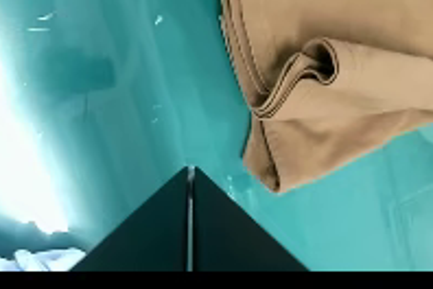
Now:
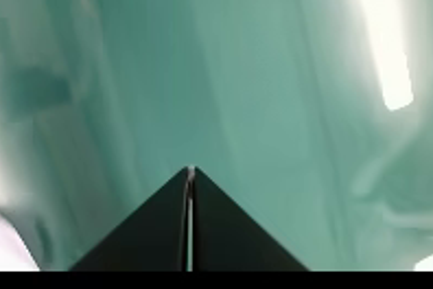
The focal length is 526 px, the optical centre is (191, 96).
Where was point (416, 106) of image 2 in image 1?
out of view
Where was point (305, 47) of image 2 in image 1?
hidden
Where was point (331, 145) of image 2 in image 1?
[413, 166]
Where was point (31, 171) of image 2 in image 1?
[108, 200]
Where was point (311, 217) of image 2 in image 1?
[390, 241]
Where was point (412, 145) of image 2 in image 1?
out of view
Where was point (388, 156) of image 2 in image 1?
out of view
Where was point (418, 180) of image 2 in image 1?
out of view
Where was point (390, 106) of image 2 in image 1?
out of view
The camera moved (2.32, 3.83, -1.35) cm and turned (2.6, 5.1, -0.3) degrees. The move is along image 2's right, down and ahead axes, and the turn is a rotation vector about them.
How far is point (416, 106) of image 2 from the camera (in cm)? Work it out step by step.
In image 1: out of view, so can't triangulate
Depth by eye ≈ 50.7 cm
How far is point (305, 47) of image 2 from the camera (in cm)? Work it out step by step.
In image 1: hidden, so can't triangulate
Depth by eye ≈ 45.5 cm
